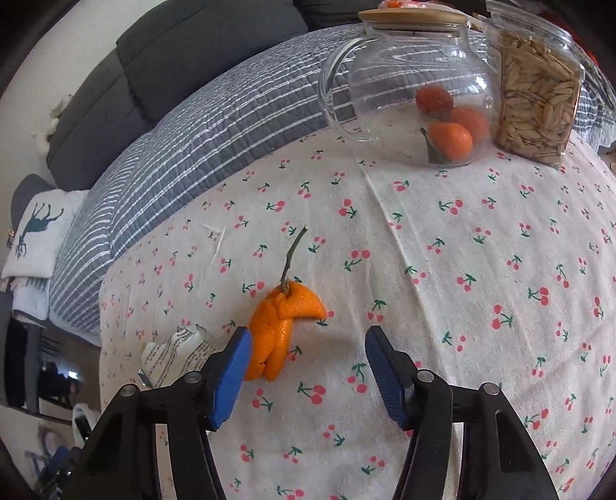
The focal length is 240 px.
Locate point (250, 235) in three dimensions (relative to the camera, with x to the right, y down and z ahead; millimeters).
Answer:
(-50, -30, 198)

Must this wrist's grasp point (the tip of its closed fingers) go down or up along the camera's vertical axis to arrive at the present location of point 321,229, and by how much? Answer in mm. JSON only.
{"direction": "up", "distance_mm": 67}

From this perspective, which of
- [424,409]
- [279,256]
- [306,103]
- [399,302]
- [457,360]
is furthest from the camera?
[306,103]

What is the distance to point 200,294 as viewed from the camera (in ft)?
0.63

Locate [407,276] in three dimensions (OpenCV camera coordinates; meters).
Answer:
(0.058, 0.003, 0.133)

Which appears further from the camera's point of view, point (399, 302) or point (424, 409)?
point (399, 302)

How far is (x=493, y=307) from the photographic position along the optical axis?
105 millimetres

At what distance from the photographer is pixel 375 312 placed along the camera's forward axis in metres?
0.13

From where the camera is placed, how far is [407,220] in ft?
0.48

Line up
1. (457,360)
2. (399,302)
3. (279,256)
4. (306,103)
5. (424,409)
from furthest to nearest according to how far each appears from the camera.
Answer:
(306,103) → (279,256) → (399,302) → (457,360) → (424,409)

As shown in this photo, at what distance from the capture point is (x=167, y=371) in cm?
13.3

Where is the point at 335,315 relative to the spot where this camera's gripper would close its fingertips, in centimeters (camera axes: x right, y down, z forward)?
(1.5, -0.9, 1.4)

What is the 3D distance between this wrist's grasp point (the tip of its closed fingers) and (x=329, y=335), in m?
0.01

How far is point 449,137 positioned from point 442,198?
5.0 cm

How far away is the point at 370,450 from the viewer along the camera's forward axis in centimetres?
10.1

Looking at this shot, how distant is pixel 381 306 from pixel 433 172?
0.11 m

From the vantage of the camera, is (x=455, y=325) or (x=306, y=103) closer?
(x=455, y=325)

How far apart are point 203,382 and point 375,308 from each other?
10.1 centimetres

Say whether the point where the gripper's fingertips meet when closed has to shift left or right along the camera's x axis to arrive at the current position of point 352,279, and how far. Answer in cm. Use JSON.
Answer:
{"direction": "right", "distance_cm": 2.6}

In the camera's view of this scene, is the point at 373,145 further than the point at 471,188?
Yes

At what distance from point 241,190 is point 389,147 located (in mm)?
145

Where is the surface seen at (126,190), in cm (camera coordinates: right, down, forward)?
(-31.0, -13.6, 29.7)

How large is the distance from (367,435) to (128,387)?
119 millimetres

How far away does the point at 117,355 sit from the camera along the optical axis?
0.693 feet

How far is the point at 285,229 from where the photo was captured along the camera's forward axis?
18.6 cm

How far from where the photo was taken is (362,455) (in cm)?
10.1

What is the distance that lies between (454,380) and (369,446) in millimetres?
59
